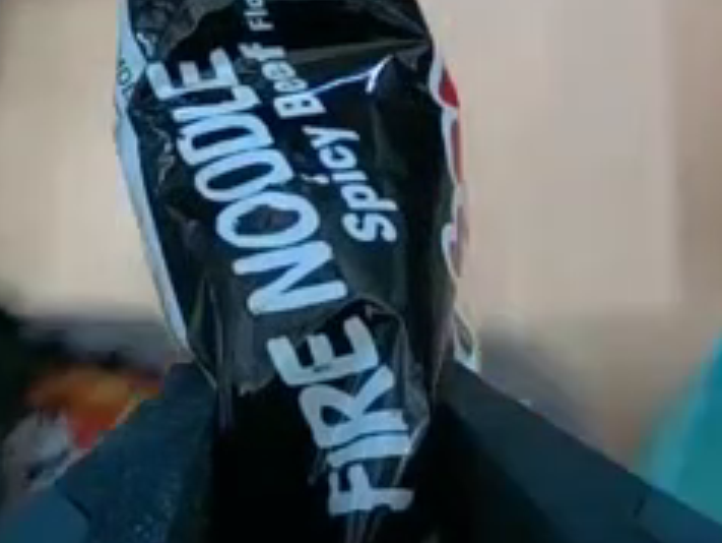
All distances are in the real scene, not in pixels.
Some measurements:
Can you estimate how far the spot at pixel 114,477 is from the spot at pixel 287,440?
~2.1 cm

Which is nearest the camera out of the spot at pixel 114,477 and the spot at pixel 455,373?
The spot at pixel 114,477

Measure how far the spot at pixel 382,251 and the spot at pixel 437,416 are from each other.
~1.7 cm

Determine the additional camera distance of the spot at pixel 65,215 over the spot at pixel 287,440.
~24.0 cm

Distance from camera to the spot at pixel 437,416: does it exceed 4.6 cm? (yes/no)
Yes

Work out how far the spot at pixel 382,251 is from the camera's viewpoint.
~10.0 cm

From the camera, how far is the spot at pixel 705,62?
~35.0 cm

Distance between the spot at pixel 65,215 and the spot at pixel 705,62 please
~22.4 cm

